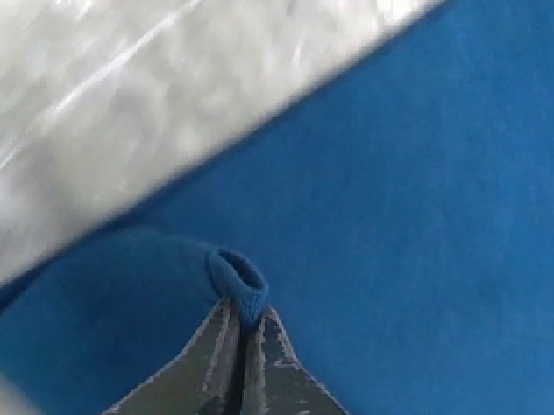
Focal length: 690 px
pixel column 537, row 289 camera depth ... 28.4 centimetres.
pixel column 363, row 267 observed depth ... 23.8 centimetres.
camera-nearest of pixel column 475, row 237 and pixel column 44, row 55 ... Pixel column 44, row 55.
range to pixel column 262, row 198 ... 21.2 centimetres.
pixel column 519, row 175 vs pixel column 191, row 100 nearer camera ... Pixel column 191, row 100.
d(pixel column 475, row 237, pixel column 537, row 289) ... 4.8 centimetres.
